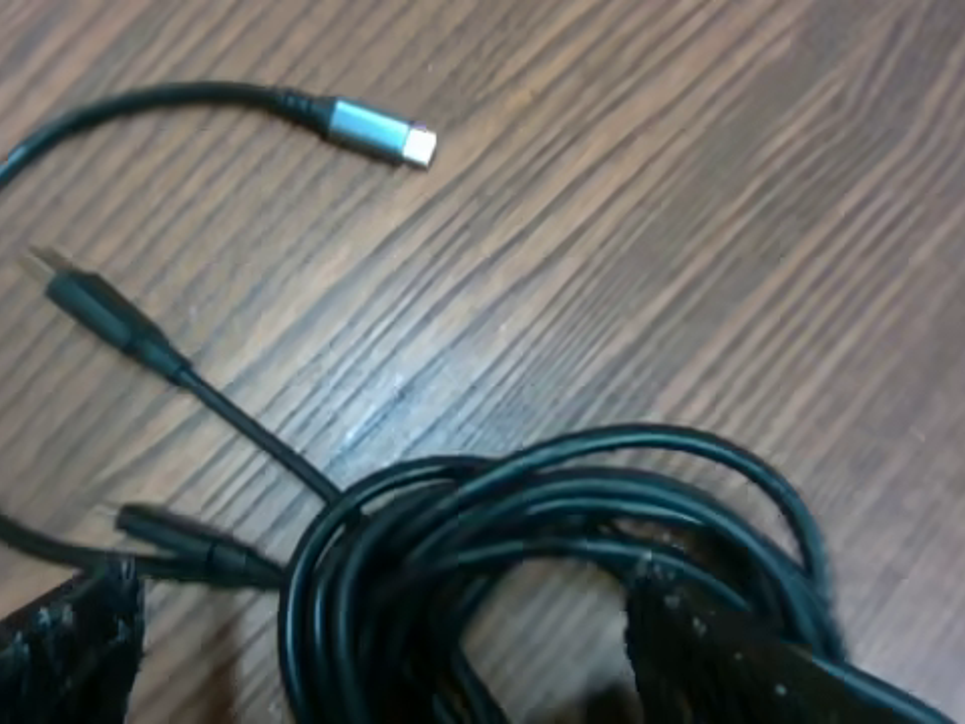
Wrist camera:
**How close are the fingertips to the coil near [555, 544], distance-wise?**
1.8 inches, roughly.

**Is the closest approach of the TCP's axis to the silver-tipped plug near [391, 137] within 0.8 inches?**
no

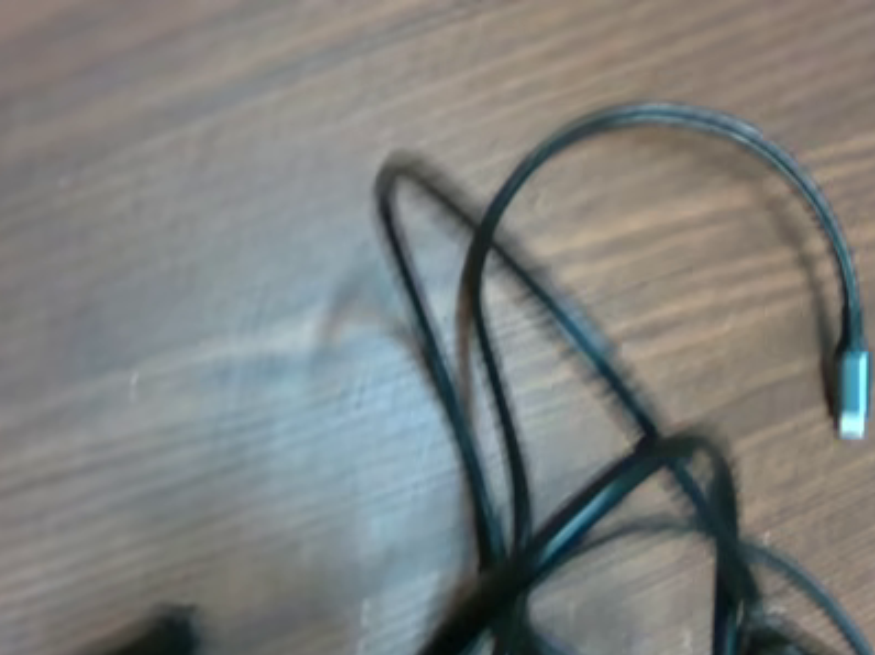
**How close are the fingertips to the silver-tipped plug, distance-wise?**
7.7 inches, roughly.

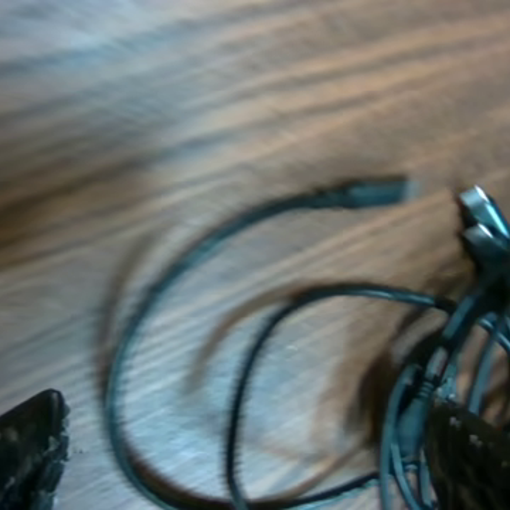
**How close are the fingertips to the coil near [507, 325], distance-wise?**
4.8 inches, roughly.

